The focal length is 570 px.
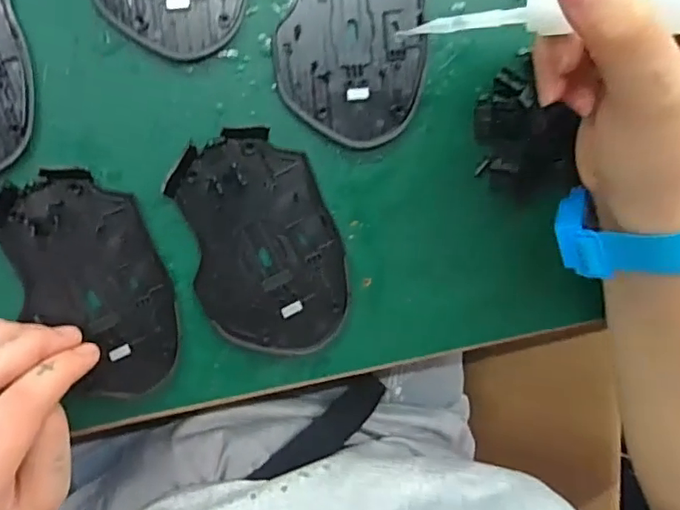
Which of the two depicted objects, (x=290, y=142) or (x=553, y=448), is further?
(x=553, y=448)

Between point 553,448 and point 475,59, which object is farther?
point 553,448

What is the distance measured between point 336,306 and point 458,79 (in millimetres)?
129

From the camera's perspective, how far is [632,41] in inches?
7.50

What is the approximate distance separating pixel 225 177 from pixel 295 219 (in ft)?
0.132

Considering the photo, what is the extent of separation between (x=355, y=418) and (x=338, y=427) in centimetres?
1.9

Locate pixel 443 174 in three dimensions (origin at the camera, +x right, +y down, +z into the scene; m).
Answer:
(0.051, -0.042, 0.298)

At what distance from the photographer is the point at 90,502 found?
1.213 feet

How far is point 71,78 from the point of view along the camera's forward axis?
0.799ft

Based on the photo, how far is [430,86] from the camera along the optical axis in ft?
0.944

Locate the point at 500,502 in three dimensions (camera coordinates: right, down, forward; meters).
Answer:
(0.080, 0.127, 0.312)

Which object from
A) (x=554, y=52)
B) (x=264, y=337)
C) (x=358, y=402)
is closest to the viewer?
(x=554, y=52)

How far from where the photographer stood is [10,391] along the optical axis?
209 millimetres

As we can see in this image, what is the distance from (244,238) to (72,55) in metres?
0.117

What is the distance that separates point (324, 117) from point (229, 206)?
0.208ft

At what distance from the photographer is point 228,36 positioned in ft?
0.855

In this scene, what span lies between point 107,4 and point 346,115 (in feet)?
0.403

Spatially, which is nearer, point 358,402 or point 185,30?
point 185,30

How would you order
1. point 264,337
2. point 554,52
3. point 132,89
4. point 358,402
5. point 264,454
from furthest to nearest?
point 358,402 > point 264,454 > point 264,337 > point 132,89 > point 554,52

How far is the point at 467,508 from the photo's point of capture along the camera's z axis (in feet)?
1.014

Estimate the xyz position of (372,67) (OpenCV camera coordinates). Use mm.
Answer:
(14, -91, 277)

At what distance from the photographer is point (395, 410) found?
453mm

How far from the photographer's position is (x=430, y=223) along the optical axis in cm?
30.5
